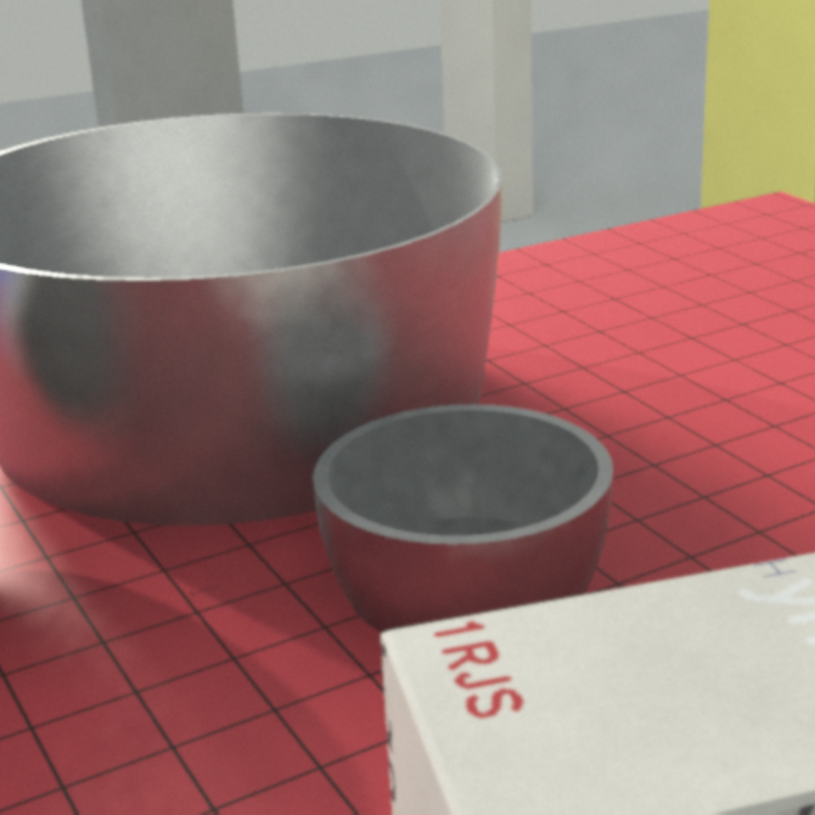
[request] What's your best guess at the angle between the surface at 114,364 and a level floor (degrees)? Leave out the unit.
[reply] 84
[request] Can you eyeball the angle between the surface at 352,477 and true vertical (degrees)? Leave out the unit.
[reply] 5
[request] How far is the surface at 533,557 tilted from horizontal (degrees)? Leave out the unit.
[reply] 87
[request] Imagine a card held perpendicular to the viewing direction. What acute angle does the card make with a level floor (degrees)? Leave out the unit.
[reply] 65
